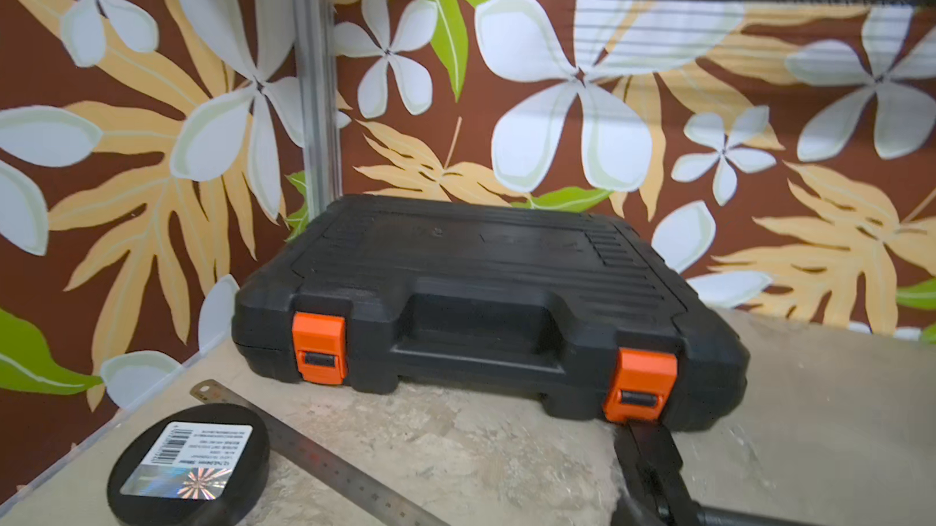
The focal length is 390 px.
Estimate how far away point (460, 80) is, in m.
0.469
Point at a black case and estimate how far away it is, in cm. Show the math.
Pixel: (474, 298)
Edges: (248, 278), (738, 335)
Size in pixels = √((738 - 248)² + (335 - 278)²) = 493 px
True size ≈ 34.6 cm
Distance = focal length × true size / size in pixels = 390 × 34.6 / 493 = 27.4 cm
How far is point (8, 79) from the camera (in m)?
0.223
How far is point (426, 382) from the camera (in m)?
0.316
